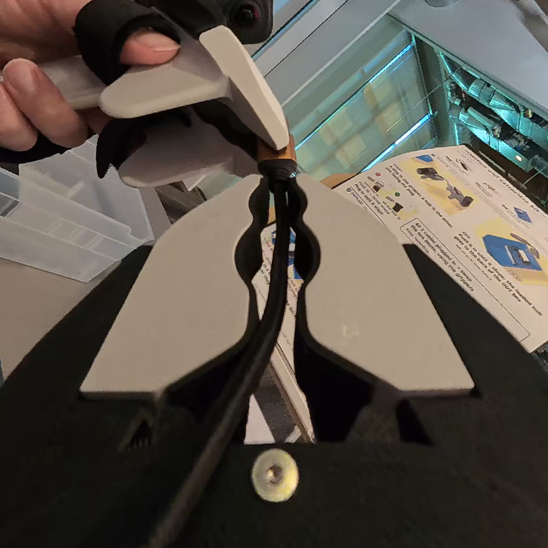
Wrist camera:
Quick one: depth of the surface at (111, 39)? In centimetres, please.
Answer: 13.4 centimeters
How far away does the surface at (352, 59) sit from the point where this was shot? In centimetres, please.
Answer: 337.3 centimeters
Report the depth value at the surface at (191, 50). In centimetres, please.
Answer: 14.6 centimeters
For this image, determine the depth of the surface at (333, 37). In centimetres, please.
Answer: 314.7 centimeters
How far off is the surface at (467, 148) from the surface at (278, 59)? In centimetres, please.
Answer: 326.1 centimeters
